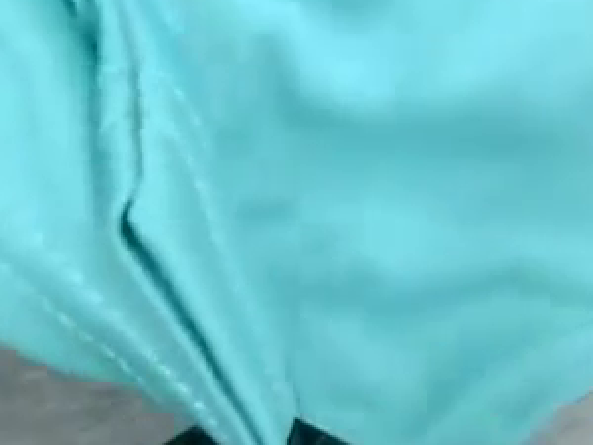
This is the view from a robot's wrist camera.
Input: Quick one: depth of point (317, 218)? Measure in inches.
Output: roughly 6.8in
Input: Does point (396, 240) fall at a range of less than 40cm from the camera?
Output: yes
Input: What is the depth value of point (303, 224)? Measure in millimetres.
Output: roughly 172mm
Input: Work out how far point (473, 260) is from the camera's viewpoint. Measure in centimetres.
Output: roughly 18.4cm
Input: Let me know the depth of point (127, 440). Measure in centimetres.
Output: roughly 19.9cm
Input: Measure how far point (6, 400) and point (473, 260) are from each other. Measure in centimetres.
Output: roughly 10.1cm
